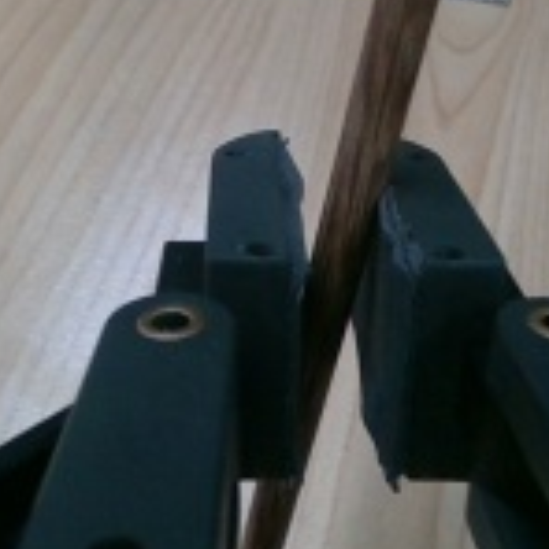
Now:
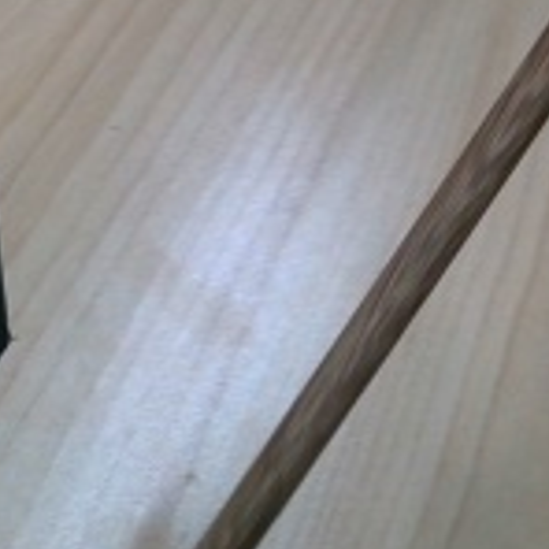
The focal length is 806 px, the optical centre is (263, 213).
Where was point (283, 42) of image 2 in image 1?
[133, 122]
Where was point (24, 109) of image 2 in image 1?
out of view
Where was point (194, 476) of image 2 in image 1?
out of view
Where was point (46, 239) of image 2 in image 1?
out of view
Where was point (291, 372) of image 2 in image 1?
hidden
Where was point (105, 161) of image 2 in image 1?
out of view
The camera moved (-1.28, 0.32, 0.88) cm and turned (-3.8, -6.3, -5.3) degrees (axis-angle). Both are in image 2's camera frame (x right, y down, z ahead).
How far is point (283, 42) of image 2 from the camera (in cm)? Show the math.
Same point in image 1: (133, 122)
Lens distortion: small
Corrected for the turn = (133, 122) rotated by (3.8, 6.3, 5.3) degrees = (233, 61)
Disparity in x = 233 - 283 = -50 px
Pixels from centre = 233 - 263 = -30 px
Depth = (focal length * move right - pixels from centre * move ahead) / disparity = (806 * (-1.28) - (-30) * 0.88) / (-50) = (-1031.68 - (-26.4)) / (-50) = -1005.28 / (-50) = 20.1 cm
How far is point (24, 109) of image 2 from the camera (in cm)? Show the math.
Same point in image 1: out of view, so can't triangulate
Depth ~ 19.1 cm
